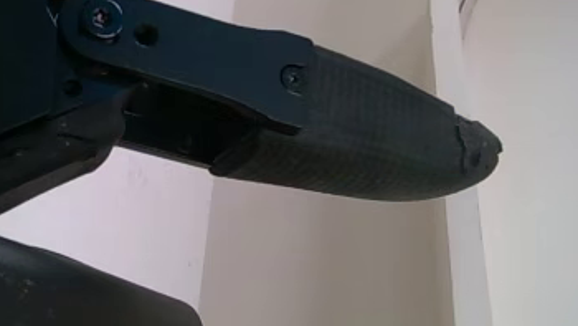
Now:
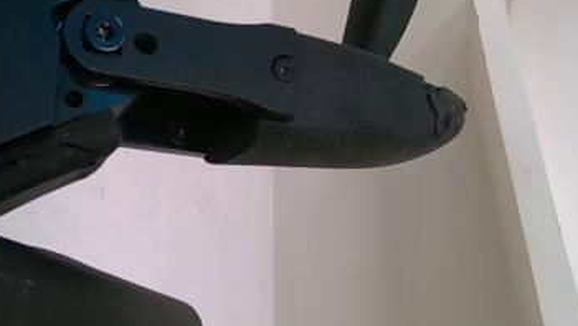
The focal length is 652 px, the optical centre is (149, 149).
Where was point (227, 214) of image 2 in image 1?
[159, 191]
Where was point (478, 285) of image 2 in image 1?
[401, 286]
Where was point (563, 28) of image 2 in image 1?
[514, 49]
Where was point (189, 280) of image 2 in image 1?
[109, 249]
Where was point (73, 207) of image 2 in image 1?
out of view
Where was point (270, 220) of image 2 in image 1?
[207, 205]
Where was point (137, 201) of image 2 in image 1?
hidden
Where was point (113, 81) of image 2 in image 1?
on the gripper
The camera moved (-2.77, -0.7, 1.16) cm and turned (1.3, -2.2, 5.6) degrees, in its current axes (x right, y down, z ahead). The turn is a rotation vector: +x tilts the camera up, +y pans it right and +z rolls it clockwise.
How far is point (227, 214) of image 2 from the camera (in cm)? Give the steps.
Same point in image 1: (159, 191)
Lens distortion: small
With the camera's turn undone = (159, 191) rotated by (-1.3, 2.2, -5.6) degrees = (189, 204)
Disparity in x = 189 − 227 = -38 px
Pixels from centre = 189 − 149 = 40 px
Depth = (focal length × move right − pixels from centre × move ahead) ÷ disparity = (652 × (-2.77) − 40 × 1.16) ÷ (-38) = (-1806.04 − 46.4) ÷ (-38) = -1852.44 ÷ (-38) = 48.7 cm
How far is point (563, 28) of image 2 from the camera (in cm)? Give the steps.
Same point in image 1: (514, 49)
Lens distortion: too large to triangulate
Depth by eye ≈ 76.3 cm
